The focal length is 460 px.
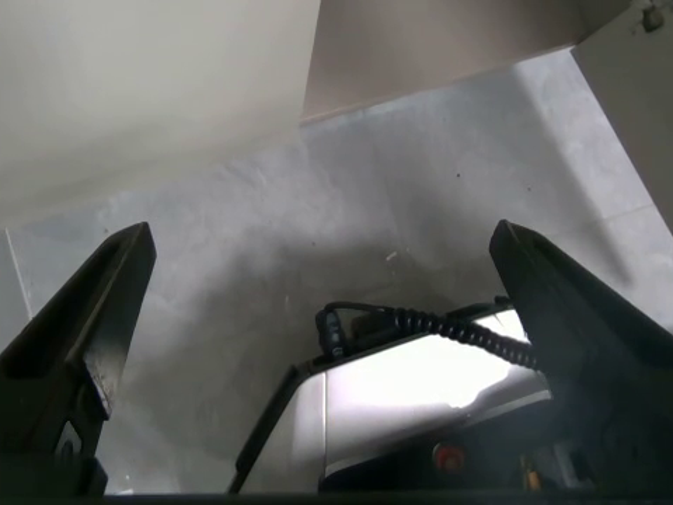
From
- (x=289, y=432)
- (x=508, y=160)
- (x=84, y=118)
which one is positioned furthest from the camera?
(x=508, y=160)

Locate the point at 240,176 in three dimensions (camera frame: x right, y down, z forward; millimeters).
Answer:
(-139, -110, 651)

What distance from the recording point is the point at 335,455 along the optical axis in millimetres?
439

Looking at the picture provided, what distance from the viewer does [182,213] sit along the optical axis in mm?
641

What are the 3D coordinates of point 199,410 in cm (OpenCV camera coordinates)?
(-20.4, 23.6, 66.2)

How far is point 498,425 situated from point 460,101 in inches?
18.12

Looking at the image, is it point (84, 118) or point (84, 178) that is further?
point (84, 178)

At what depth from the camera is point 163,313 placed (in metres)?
0.64

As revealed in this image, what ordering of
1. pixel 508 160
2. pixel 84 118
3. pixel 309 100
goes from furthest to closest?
pixel 508 160
pixel 309 100
pixel 84 118

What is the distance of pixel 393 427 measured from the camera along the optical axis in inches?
17.61

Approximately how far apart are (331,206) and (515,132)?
29.8cm

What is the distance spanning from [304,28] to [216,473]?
63.6cm

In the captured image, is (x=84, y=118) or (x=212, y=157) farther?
(x=212, y=157)

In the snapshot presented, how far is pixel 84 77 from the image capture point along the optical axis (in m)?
0.25

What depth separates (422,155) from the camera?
69.2 centimetres

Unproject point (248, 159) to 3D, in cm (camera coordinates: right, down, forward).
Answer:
(-12.7, -13.4, 65.2)

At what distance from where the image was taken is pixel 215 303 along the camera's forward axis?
65.4cm

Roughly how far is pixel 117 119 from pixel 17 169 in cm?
10.3

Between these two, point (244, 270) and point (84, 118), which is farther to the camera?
point (244, 270)

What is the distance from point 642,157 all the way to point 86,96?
618mm

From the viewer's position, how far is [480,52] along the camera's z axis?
22.92 inches

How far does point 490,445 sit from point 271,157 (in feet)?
1.49

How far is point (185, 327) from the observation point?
649 millimetres
